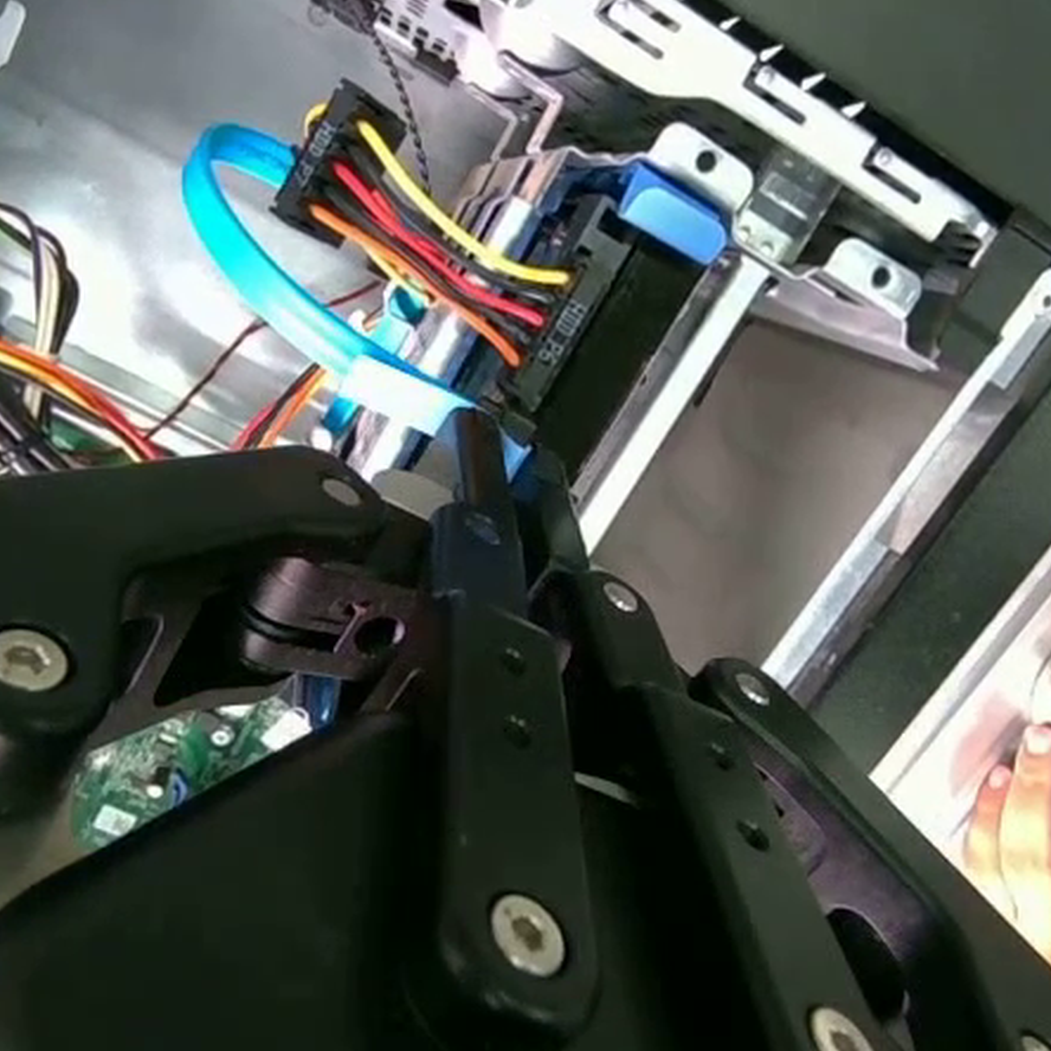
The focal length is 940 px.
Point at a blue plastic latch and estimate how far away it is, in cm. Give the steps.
Pixel: (656, 207)
Edges: (626, 188), (723, 248)
Span in pixels = sqrt((723 - 626)^2 + (248 - 188)^2) = 114 px
Physical span: about 1.8 cm
Depth = focal length * physical span / span in pixels = 940 * 1.8 / 114 = 14.8 cm
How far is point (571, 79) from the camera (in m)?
0.17
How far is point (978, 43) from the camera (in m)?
0.13
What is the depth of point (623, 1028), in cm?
6.9
